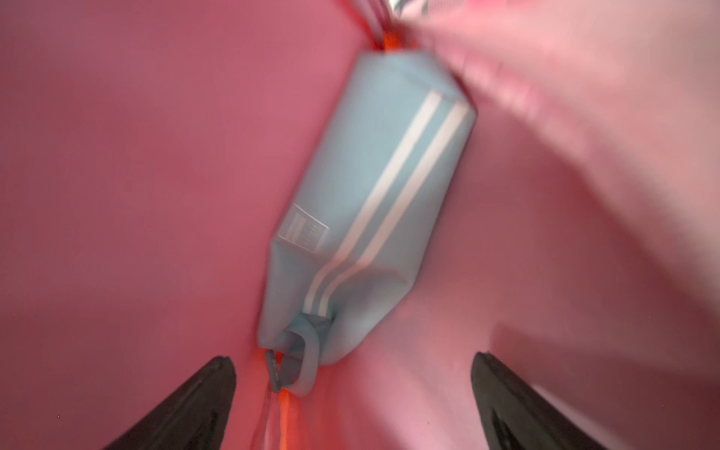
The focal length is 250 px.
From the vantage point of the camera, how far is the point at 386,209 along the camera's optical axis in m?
0.127

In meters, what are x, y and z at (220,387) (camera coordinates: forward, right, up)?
(0.083, -0.044, -0.051)

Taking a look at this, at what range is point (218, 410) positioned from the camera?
0.083 meters

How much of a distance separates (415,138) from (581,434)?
105mm

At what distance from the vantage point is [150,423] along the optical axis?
0.200ft

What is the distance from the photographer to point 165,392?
128mm

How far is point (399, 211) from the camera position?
0.125m

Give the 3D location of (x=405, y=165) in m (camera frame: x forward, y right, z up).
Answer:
(0.121, 0.026, 0.026)

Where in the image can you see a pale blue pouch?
[370,202]

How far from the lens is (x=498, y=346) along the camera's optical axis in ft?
0.295

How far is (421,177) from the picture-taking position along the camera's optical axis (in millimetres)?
120

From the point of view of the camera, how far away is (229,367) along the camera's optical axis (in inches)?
3.52
